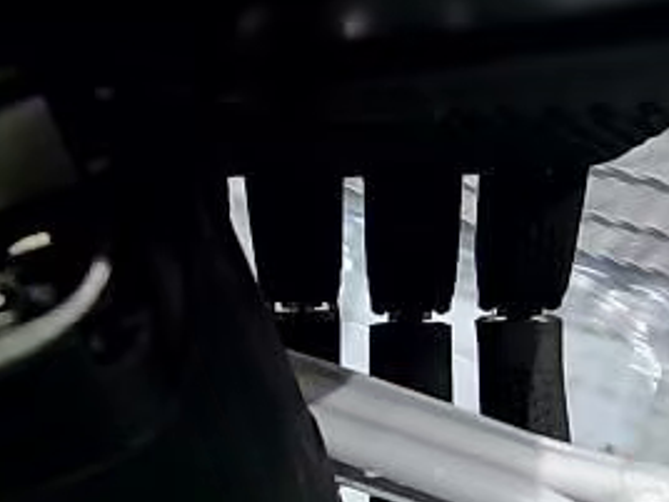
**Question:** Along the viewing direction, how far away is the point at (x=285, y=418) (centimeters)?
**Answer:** Approximately 6.4 centimeters.

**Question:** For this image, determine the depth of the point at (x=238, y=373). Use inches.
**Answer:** 2.3 inches or so.

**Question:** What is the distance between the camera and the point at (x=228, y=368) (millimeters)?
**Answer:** About 58 millimeters from the camera.

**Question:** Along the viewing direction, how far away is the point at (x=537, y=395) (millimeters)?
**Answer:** Depth: 119 millimeters.

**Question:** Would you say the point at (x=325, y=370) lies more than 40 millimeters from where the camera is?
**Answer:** yes

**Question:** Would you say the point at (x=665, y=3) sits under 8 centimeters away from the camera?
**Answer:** yes

